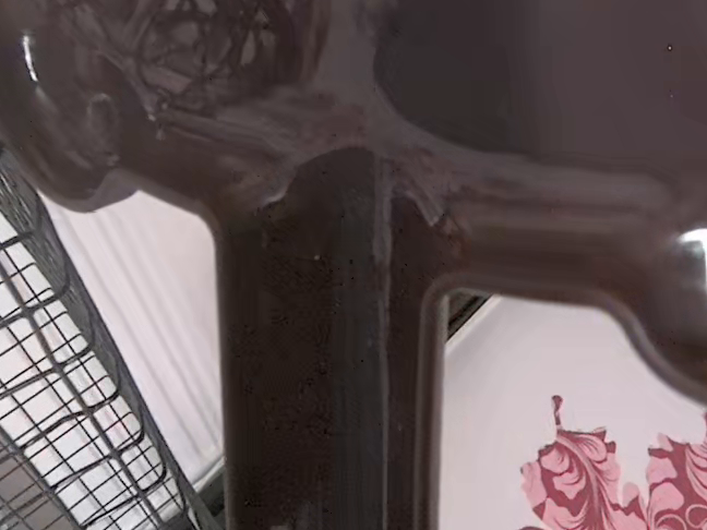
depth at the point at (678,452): 43.1cm.
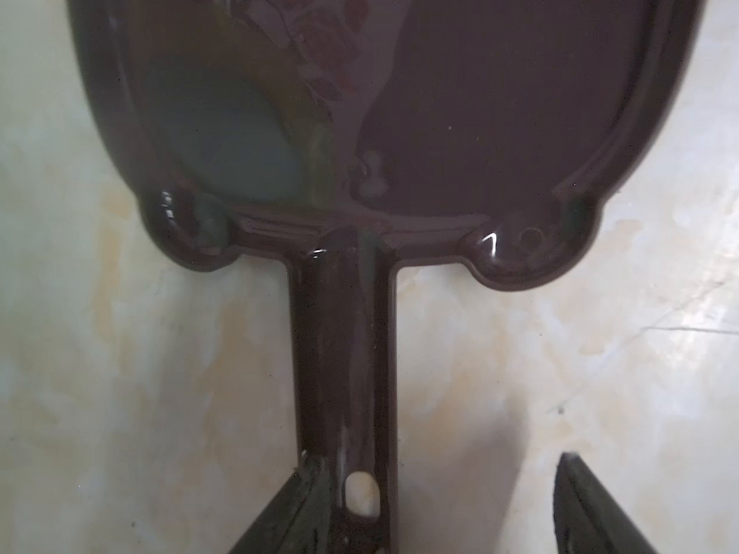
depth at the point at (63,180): 15.3cm.
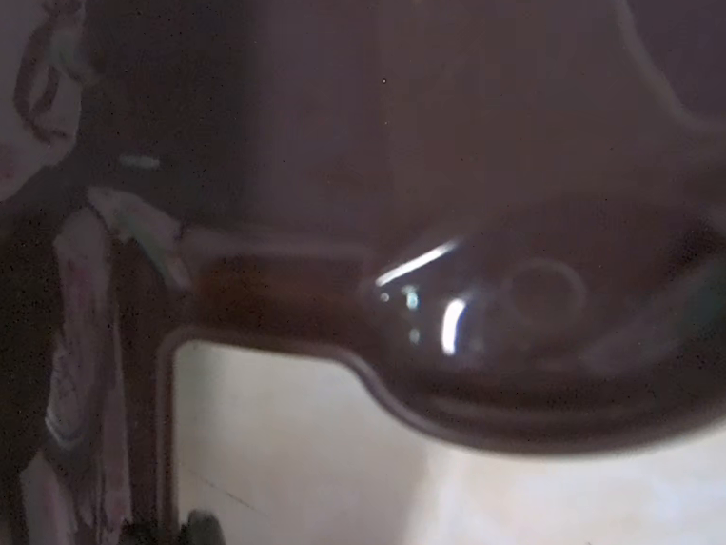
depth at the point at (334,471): 11.3cm.
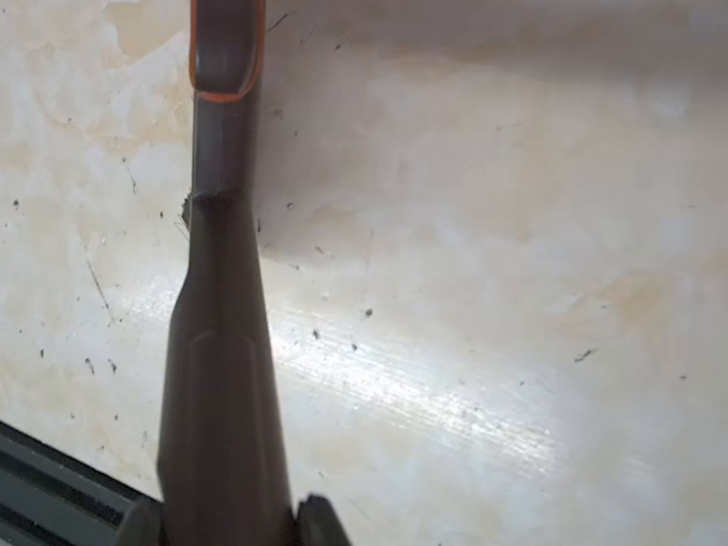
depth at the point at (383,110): 25.2cm.
